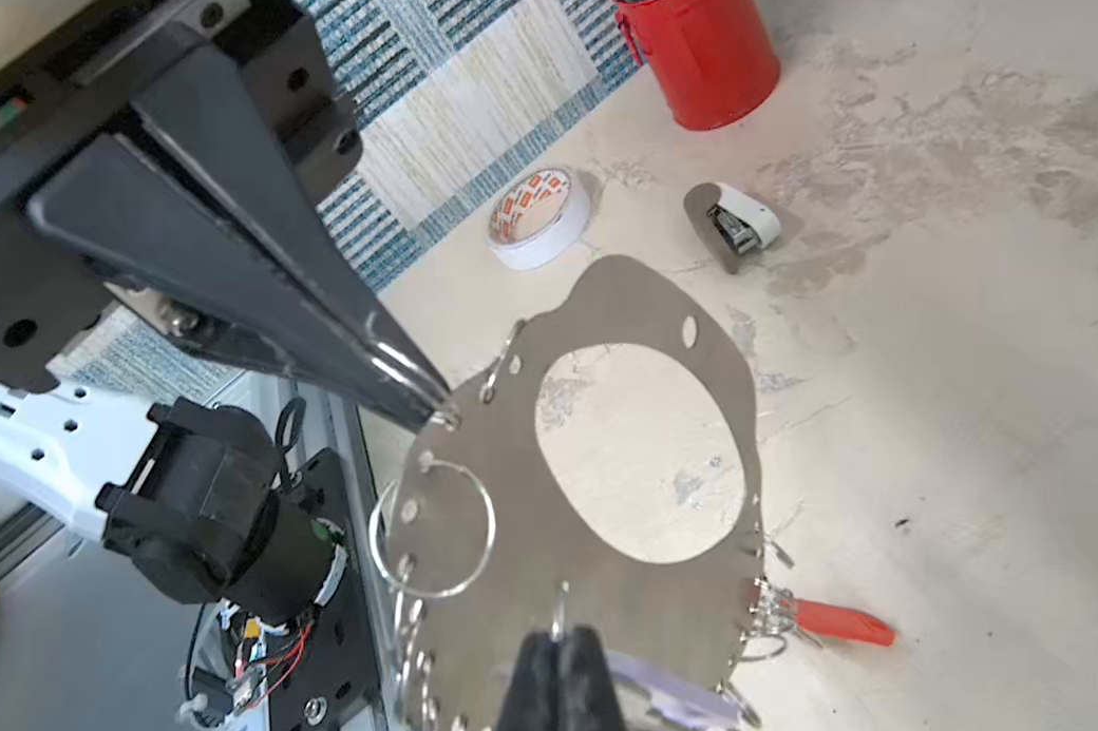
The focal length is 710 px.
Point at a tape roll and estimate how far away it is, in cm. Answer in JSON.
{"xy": [540, 216], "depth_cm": 57.2}
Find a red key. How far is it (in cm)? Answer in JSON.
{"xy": [845, 621], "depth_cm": 29.5}
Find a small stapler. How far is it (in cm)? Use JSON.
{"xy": [734, 222], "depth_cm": 45.4}
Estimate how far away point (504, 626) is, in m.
0.128
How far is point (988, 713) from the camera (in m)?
0.257
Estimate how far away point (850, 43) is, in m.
0.540
